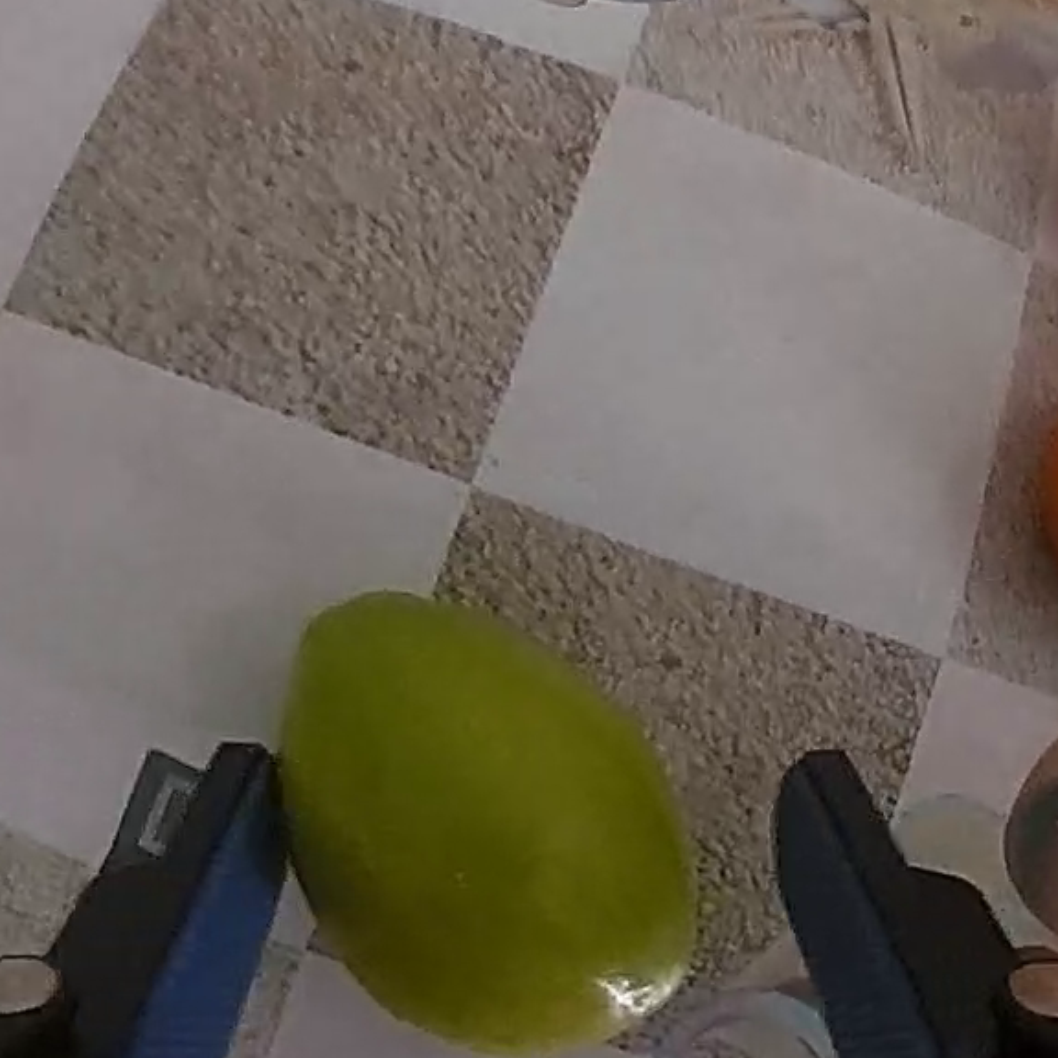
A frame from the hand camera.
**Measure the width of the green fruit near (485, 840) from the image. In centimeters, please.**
3.7 centimetres

